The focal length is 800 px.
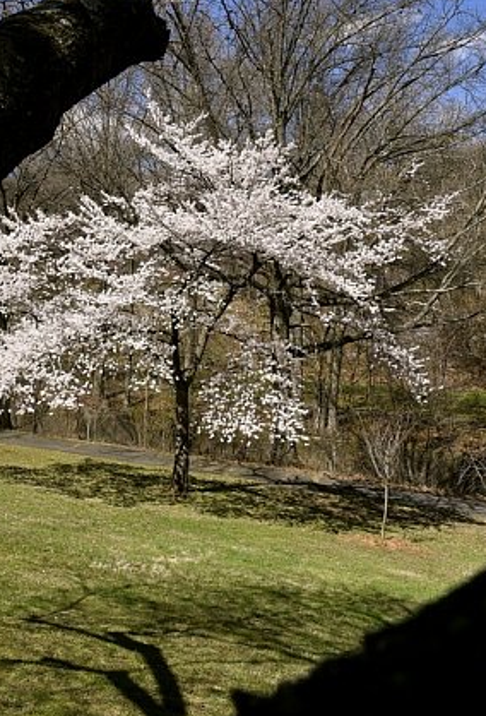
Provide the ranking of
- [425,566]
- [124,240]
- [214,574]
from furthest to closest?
[124,240] > [425,566] > [214,574]

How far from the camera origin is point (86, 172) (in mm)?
18399

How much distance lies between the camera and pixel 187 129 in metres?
14.4

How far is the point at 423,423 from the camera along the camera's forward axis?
17962 millimetres

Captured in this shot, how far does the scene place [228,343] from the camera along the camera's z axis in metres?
18.9

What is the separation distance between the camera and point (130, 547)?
34.7ft

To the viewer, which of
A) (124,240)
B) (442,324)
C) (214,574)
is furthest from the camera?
(442,324)

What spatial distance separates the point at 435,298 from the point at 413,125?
4.26m

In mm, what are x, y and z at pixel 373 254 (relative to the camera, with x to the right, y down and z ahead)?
(2276, -1869, 14593)

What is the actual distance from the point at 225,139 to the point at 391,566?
902 cm

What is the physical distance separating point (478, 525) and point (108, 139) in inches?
434

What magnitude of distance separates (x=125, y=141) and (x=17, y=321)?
5050 millimetres

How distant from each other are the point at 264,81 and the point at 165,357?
23.3 feet

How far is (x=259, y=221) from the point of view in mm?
14123

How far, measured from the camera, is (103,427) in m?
20.1

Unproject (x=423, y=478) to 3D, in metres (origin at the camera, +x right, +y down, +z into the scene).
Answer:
(3.40, 2.18, 17.30)

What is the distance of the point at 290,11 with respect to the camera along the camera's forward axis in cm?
1723

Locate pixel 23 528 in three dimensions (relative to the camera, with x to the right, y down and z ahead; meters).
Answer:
(-2.91, 2.19, 10.94)

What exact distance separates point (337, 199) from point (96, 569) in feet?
27.9

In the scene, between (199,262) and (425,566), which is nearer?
(425,566)

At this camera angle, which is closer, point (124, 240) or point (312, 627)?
point (312, 627)

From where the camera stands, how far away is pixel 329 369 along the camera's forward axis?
18.7 meters

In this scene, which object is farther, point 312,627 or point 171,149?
point 171,149
